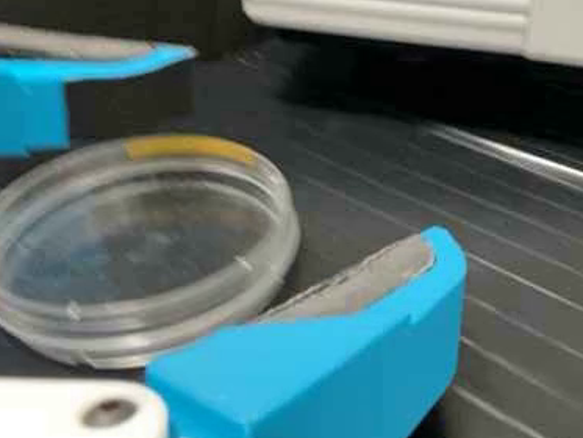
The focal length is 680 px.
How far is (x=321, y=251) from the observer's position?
0.23m

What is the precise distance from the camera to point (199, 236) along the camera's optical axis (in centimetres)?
23.2

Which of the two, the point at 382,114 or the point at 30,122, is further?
the point at 382,114

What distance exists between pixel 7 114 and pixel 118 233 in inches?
1.95

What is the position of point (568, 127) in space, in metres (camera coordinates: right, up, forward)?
(0.126, 0.041, 0.297)

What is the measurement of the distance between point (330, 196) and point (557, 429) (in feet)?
0.39

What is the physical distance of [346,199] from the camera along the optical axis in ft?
0.83

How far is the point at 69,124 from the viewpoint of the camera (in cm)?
22.3

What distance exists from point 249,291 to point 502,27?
14.2cm

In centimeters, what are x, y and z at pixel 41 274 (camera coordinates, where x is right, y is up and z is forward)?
(-7.3, -1.6, 21.7)

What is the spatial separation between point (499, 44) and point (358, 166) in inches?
2.91

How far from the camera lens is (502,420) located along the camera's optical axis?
0.17 metres

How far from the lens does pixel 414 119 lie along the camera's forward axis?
0.30 metres

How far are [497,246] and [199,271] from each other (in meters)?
0.10

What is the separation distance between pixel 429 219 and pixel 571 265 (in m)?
0.05

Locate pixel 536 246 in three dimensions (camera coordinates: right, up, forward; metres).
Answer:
(0.083, -0.010, 0.225)

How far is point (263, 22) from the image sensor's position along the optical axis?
291 millimetres

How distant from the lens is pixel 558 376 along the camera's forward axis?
180mm

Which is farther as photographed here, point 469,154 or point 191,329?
point 469,154

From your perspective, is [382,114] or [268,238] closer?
[268,238]

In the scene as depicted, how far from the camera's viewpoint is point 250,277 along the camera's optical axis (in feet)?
0.66
